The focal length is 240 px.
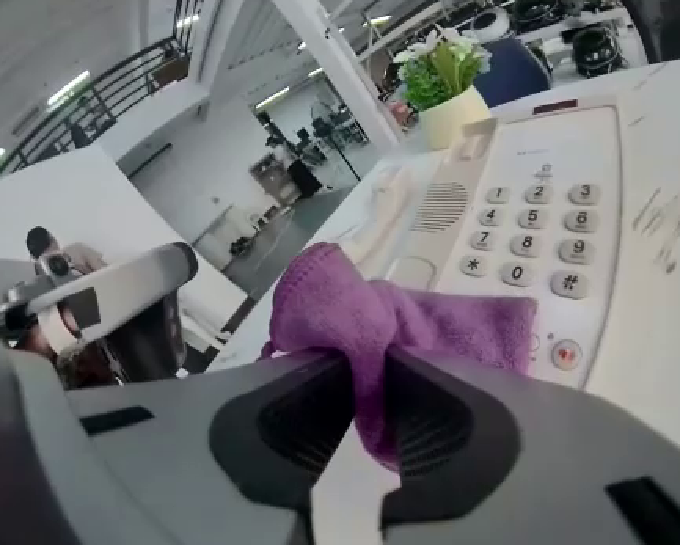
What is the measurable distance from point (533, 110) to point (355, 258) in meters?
0.234

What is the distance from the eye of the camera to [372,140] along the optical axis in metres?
1.999

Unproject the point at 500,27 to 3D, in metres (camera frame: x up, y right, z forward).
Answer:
(1.453, 0.938, 0.758)

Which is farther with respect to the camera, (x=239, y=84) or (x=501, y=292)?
(x=239, y=84)

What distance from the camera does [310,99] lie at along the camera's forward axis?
15.479 ft

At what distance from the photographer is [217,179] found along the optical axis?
4376 mm

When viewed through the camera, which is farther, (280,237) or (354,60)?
(280,237)

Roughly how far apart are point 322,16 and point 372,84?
2.416ft

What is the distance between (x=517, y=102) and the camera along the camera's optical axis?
29.4 centimetres

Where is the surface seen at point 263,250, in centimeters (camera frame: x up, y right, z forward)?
(33.2, -124.4, 380.5)

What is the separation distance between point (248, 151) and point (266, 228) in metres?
1.739

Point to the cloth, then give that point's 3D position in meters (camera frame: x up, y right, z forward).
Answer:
[377, 325], at (-0.023, 0.015, 0.100)

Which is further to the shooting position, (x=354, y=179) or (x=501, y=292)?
(x=354, y=179)

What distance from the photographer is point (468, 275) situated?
135mm

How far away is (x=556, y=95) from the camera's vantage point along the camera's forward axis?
226 millimetres

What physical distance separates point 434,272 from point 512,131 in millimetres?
141

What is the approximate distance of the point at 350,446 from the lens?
0.147m

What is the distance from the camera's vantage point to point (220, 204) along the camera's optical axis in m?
4.473
